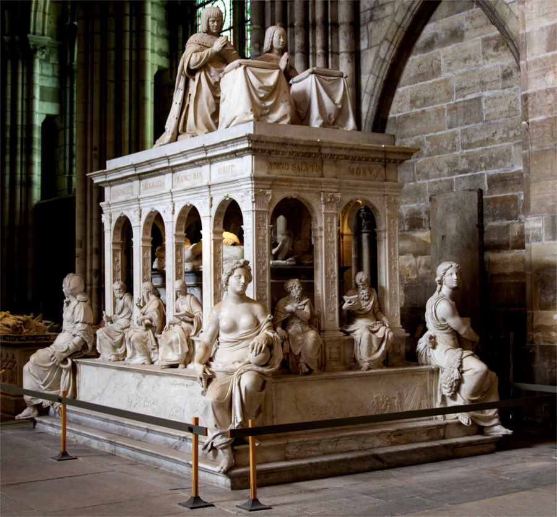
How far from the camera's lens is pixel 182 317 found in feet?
29.3

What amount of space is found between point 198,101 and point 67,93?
1536cm

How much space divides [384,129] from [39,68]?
13.5 metres

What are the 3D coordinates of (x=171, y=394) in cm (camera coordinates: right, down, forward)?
(-103, 131, 844)

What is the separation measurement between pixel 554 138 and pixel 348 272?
2.82 metres

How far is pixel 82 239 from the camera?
55.2 ft

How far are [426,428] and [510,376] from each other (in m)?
2.19

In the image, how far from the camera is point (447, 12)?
11.9m

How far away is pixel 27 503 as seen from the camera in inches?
264

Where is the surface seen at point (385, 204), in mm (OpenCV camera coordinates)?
(1099, -561, 9008)

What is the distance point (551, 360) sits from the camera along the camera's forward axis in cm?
945

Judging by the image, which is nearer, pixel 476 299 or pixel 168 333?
pixel 168 333

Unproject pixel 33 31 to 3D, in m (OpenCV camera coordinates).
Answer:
(-6.49, -6.01, 23.16)

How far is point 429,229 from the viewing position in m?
12.2

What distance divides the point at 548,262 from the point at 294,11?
5.85 m

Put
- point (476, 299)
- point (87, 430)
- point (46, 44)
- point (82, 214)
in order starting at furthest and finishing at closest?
point (46, 44)
point (82, 214)
point (476, 299)
point (87, 430)

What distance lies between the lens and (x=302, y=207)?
408 inches

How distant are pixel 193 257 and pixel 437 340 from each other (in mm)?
3028

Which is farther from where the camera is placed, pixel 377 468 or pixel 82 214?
pixel 82 214

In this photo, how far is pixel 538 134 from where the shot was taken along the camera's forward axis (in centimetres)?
964

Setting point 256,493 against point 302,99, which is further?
point 302,99

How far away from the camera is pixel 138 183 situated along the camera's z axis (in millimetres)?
9984

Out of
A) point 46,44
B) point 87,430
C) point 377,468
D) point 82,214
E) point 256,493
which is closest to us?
point 256,493
